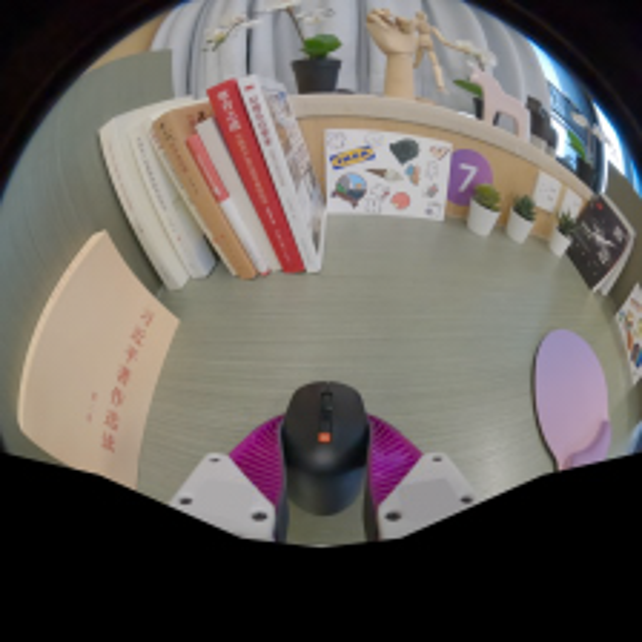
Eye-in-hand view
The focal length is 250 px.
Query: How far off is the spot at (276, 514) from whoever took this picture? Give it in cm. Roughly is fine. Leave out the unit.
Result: 6
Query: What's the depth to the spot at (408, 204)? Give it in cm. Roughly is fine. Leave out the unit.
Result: 38
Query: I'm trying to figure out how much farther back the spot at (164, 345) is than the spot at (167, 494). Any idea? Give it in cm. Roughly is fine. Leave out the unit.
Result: 9
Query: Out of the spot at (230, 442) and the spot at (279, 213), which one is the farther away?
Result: spot at (279, 213)
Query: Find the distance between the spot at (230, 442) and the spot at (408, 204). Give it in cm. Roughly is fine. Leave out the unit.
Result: 43
